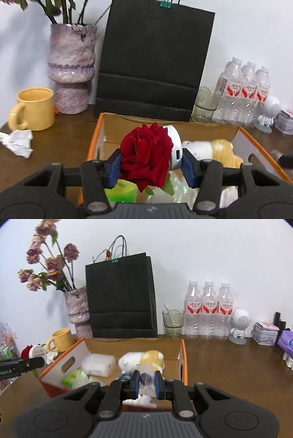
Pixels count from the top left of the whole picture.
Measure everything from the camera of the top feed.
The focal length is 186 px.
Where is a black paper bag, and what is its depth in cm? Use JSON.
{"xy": [153, 60], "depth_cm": 43.8}
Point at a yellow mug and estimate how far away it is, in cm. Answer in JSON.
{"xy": [34, 112], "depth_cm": 35.5}
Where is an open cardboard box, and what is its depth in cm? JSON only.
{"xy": [260, 146], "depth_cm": 34.4}
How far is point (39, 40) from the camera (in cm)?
48.8
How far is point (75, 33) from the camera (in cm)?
38.5
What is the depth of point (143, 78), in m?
0.45
